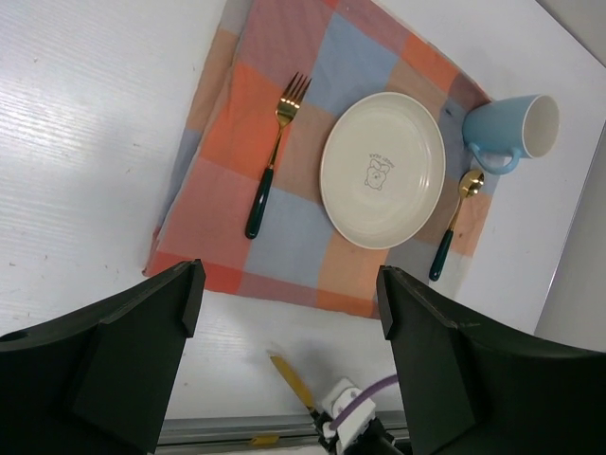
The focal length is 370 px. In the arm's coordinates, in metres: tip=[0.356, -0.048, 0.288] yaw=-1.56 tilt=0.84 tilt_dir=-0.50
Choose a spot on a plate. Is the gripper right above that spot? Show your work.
Plate: pixel (383, 160)
Spot straight below the gripper: (175, 206)
Offset right in the picture: about 0.268 m
Offset up in the picture: about 0.048 m
Picture right, in the arm's axes = (cos(yaw), sin(yaw)) = (cos(-1.56), sin(-1.56)) = (0.011, -1.000)
Picture up, in the arm's axes = (-sin(yaw), cos(yaw)) = (1.000, 0.011)
Move = offset right * picture right + offset up * picture up = 0.268 * (0.011, -1.000) + 0.048 * (1.000, 0.011) = (0.051, -0.267) m
New position = tip + move = (0.356, -0.048) + (0.051, -0.267) = (0.407, -0.315) m
Length of the move = sqrt(0.051^2 + (-0.267)^2) = 0.272 m
Lined up (within 0.02 m)? 0.272 >= 0.02, so no
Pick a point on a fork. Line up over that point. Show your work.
Fork: pixel (289, 103)
Spot straight below the gripper: (175, 206)
Offset right in the picture: about 0.127 m
Offset up in the picture: about 0.109 m
Picture right, in the arm's axes = (cos(yaw), sin(yaw)) = (cos(-1.56), sin(-1.56)) = (0.011, -1.000)
Picture up, in the arm's axes = (-sin(yaw), cos(yaw)) = (1.000, 0.011)
Move = offset right * picture right + offset up * picture up = 0.127 * (0.011, -1.000) + 0.109 * (1.000, 0.011) = (0.110, -0.126) m
New position = tip + move = (0.356, -0.048) + (0.110, -0.126) = (0.466, -0.174) m
Length of the move = sqrt(0.110^2 + (-0.126)^2) = 0.167 m
Lined up already (within 0.02 m)? 0.167 >= 0.02, so no
